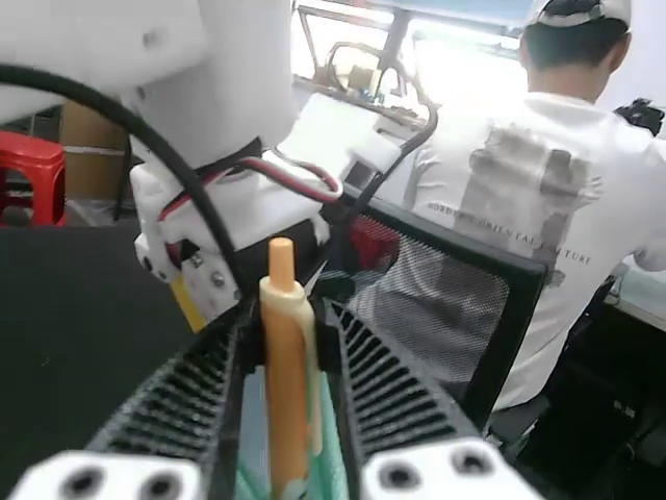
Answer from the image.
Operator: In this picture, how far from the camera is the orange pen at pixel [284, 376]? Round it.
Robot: about 13 cm
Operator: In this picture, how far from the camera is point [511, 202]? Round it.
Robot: about 69 cm
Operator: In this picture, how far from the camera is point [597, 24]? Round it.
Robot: about 68 cm
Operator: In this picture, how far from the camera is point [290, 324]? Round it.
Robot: about 12 cm
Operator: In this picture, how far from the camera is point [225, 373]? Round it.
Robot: about 10 cm
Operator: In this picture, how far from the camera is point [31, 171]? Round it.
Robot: about 133 cm
